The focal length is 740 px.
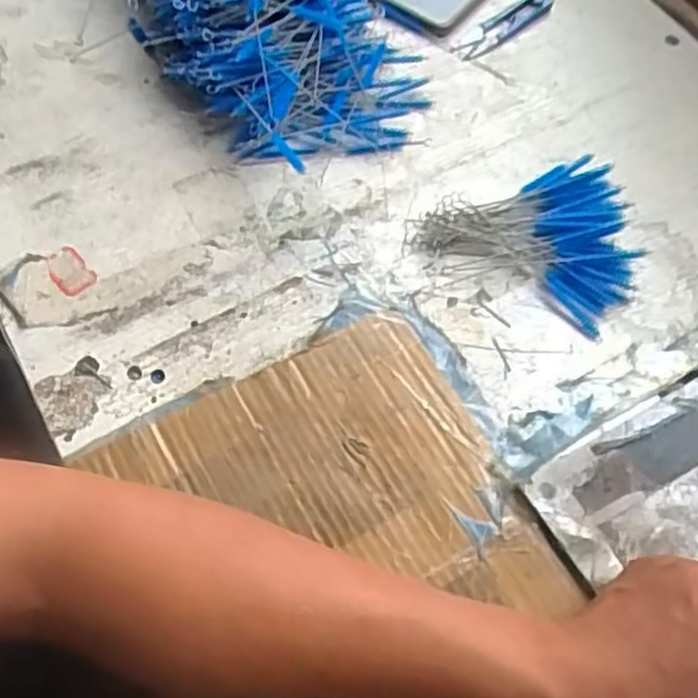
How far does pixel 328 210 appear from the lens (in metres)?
0.510

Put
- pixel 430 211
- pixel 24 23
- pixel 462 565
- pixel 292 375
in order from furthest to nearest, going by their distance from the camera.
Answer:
1. pixel 24 23
2. pixel 430 211
3. pixel 292 375
4. pixel 462 565

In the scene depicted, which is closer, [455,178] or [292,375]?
[292,375]

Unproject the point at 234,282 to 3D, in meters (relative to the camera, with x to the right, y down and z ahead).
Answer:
(-0.075, -0.043, 0.476)

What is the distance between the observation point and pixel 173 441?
0.419 meters

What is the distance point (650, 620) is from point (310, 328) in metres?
0.244

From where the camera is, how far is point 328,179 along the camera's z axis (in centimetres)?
52.2

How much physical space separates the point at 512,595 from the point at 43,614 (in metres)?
0.234

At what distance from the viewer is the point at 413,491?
1.366 feet

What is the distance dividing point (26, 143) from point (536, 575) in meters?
0.443

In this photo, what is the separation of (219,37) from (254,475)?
315 mm

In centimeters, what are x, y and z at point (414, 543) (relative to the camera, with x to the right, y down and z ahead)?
(3.4, 10.5, 40.2)

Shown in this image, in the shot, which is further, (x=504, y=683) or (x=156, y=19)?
(x=156, y=19)

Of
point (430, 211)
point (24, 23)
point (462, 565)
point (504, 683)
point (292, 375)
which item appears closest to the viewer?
point (504, 683)

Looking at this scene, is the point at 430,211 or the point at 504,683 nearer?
the point at 504,683

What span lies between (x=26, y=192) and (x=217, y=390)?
8.09 inches

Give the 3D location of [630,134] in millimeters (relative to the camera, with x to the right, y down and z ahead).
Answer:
(209, -160, 569)

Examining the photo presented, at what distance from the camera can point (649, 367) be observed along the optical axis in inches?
18.63

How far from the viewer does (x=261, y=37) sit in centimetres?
51.7

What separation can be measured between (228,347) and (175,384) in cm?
4.0

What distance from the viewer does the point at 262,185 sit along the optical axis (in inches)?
20.27

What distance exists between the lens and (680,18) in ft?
2.129

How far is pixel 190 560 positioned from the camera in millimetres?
325
